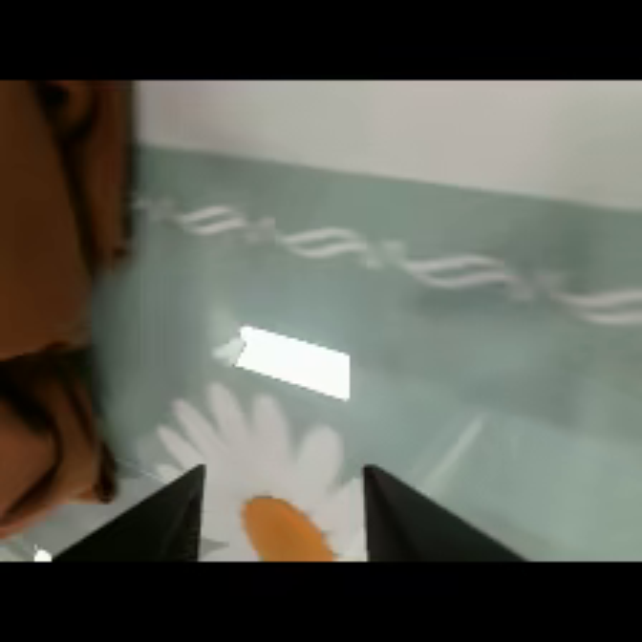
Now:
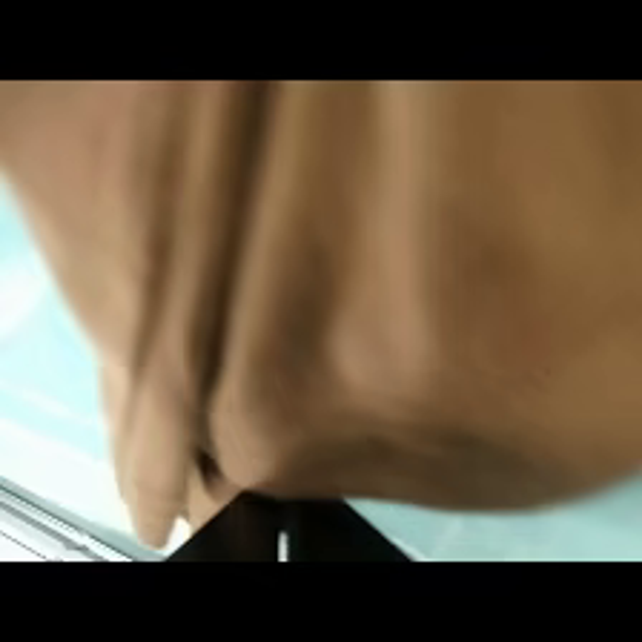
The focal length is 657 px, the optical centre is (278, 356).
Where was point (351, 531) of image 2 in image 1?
on the gripper
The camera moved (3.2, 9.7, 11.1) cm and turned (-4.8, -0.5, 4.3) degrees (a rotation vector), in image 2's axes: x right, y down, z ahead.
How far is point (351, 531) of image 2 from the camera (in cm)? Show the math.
In image 1: it moves with the camera, so can't triangulate
Depth ≈ 14.4 cm
